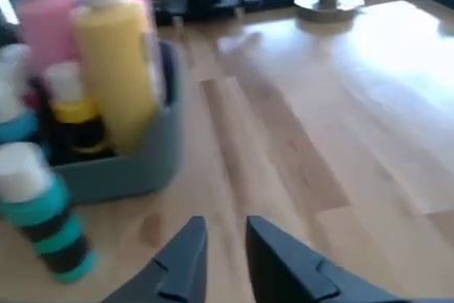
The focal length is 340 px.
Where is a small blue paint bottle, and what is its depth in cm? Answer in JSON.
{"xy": [27, 186], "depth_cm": 17.8}
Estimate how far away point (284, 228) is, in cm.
24.7
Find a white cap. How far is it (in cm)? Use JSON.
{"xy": [14, 168], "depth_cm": 17.0}
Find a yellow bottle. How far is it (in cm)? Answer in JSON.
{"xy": [114, 34], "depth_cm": 21.3}
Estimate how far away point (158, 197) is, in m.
0.284
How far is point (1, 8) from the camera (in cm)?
55.3
